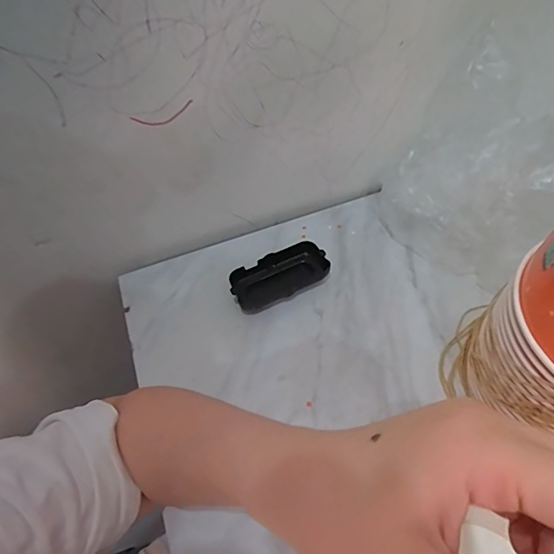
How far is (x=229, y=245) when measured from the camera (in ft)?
1.884

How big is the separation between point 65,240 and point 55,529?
340 mm

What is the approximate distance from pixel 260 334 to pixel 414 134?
11.80 inches

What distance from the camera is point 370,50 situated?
44.3 centimetres

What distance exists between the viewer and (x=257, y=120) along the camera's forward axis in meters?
0.462

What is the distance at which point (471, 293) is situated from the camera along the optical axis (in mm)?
495

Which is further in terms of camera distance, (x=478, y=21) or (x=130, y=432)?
(x=478, y=21)

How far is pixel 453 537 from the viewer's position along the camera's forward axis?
0.150 m

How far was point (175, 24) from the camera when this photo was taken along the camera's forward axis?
0.376 metres

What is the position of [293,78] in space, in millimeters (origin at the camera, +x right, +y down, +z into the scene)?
(16, -193, 437)

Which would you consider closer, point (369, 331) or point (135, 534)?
point (369, 331)

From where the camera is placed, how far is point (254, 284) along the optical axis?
0.517 m

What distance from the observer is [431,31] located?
0.449m

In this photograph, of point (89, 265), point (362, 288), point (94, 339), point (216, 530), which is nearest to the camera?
point (216, 530)

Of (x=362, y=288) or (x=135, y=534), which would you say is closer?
(x=362, y=288)

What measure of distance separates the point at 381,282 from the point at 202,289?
0.206 metres

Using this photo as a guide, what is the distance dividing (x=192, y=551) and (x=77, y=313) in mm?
361

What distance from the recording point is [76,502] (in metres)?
0.288

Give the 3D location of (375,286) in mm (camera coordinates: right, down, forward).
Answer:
(112, 11, 510)

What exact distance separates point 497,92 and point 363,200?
0.192m

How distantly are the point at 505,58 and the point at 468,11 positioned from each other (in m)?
0.064

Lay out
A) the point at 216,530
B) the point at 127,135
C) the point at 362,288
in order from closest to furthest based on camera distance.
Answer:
the point at 216,530 < the point at 127,135 < the point at 362,288

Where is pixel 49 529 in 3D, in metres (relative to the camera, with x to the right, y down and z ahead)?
(-0.136, 0.151, 0.269)
